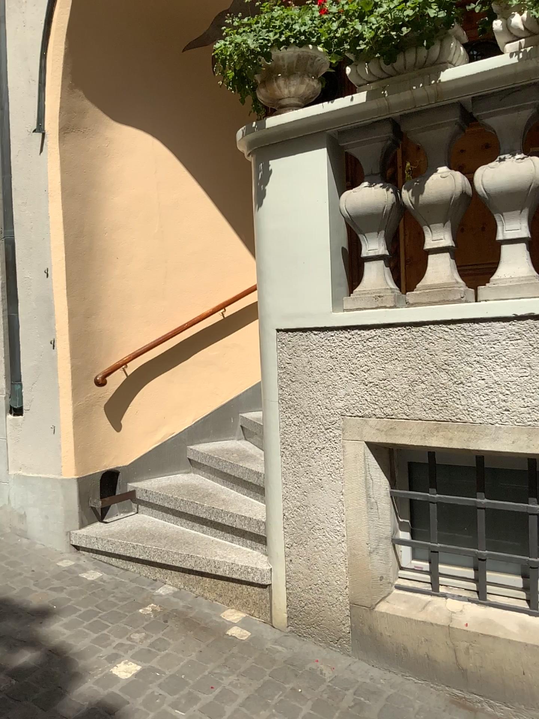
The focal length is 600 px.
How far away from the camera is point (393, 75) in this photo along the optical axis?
7.80 feet

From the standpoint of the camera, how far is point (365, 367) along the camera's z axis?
251 centimetres

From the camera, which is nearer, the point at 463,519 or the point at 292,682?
the point at 292,682

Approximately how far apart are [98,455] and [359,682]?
2.03m

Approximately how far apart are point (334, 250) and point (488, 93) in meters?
0.83

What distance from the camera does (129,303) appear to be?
3.84m

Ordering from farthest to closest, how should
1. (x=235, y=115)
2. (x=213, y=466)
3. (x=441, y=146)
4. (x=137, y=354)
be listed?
1. (x=235, y=115)
2. (x=137, y=354)
3. (x=213, y=466)
4. (x=441, y=146)

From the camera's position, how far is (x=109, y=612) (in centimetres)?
281

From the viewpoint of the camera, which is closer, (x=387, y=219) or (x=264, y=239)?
(x=387, y=219)

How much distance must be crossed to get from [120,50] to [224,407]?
2.38 meters

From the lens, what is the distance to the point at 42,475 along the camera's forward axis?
3.59 meters

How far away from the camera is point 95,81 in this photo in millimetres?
3645

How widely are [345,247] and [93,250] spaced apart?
70.7 inches

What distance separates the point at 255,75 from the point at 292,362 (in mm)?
1329

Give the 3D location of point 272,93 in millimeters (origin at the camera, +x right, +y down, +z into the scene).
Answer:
(8, -1196, 2709)

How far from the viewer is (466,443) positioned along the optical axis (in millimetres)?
2312

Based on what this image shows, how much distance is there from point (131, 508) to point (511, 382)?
2.52 m

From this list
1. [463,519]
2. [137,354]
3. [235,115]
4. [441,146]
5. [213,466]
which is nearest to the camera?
[441,146]

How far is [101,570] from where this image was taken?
326cm

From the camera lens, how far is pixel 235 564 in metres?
2.89

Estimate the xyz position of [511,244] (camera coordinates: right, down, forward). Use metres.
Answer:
(0.90, -0.42, 2.25)

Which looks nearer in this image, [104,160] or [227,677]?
[227,677]

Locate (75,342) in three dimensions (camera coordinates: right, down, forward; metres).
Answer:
(-1.16, -0.09, 3.58)
